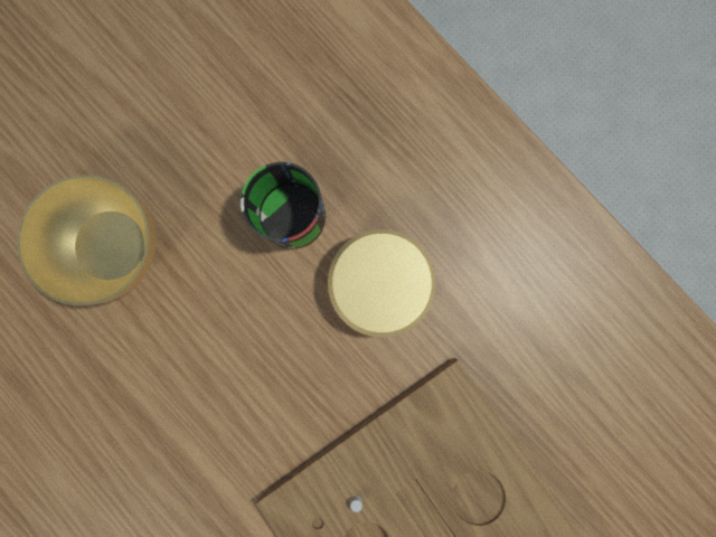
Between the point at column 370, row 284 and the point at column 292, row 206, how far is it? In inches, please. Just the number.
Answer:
3.9
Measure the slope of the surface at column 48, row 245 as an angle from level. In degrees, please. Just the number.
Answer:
59
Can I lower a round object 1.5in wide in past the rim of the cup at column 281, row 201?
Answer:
Yes
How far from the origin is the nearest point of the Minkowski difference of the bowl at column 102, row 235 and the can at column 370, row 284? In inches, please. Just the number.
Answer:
5.5
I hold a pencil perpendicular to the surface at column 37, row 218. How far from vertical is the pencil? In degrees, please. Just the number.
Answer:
81
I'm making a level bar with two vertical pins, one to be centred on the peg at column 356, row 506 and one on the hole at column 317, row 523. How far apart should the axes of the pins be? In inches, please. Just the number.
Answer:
1.4
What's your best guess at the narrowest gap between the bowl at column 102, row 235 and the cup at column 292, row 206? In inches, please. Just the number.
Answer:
3.0
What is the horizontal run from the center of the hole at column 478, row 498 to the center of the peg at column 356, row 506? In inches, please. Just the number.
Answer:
3.8
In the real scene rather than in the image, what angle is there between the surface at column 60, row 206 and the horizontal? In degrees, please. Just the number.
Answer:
64
